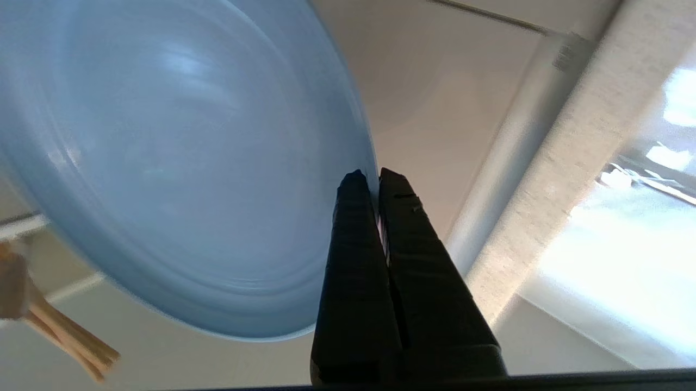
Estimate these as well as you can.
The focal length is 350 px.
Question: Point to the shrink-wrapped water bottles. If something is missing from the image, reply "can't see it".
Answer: can't see it

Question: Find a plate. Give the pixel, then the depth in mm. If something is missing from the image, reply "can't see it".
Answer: x=179, y=163, 195 mm

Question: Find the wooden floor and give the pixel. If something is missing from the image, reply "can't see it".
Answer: can't see it

